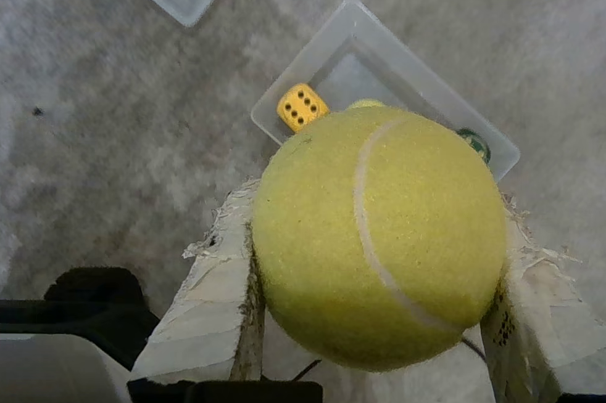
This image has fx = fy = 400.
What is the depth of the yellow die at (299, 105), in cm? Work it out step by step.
Physical size ≈ 5.2 cm
Edge pixels: (281, 118), (317, 94)
Size in the image = √((317 − 281)² + (118 − 94)²) = 43 px
Depth = focal length × physical size / size in the image = 400 × 5.2 / 43 = 48.4 cm
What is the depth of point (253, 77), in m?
0.53
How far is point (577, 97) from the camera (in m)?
0.51
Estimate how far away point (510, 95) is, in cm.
51.7
